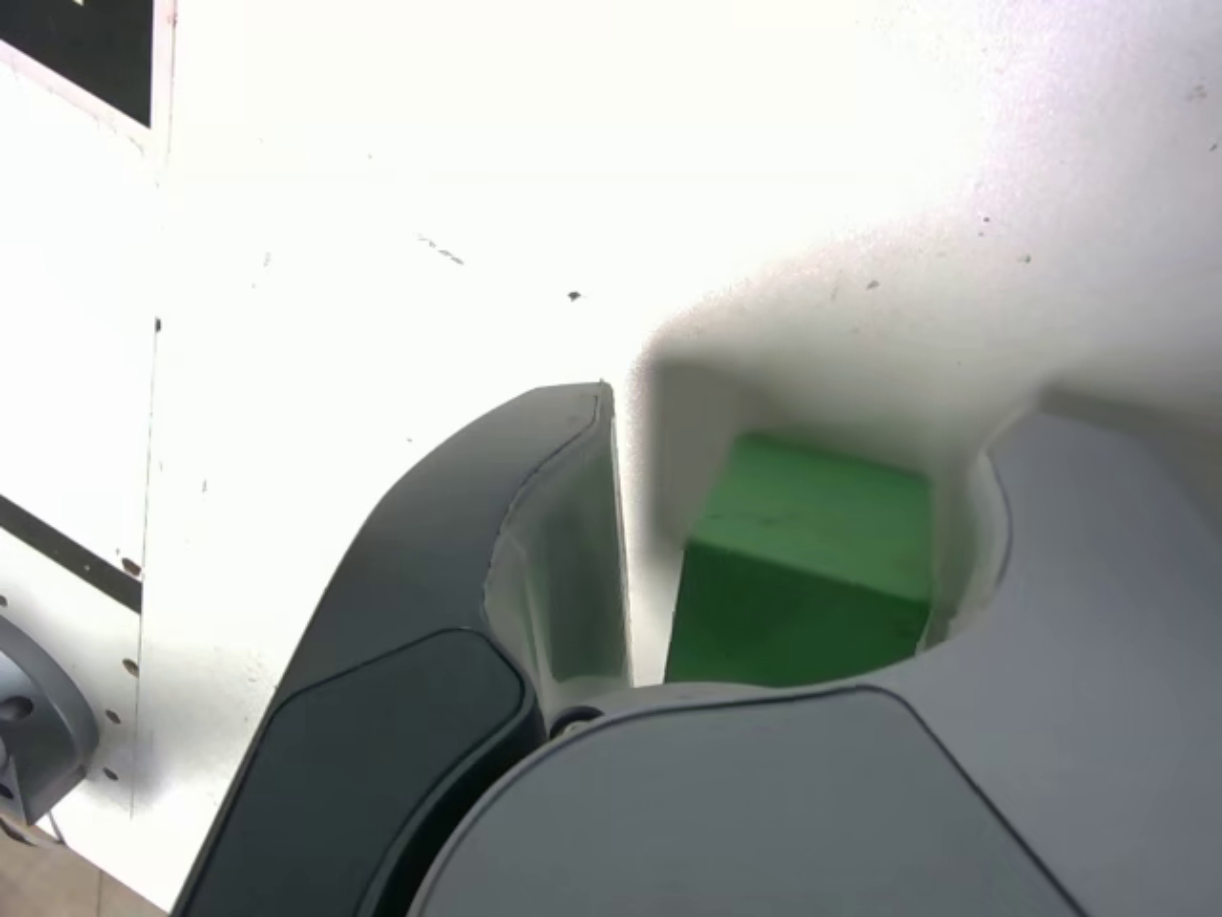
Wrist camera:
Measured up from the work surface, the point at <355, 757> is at 107 mm.
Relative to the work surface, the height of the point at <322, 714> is 104 mm.
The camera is 139 mm above the work surface.
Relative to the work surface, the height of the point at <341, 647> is 97 mm.
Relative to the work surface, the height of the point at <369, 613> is 92 mm.
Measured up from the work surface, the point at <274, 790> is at 111 mm.
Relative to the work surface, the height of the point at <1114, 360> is 0 mm.
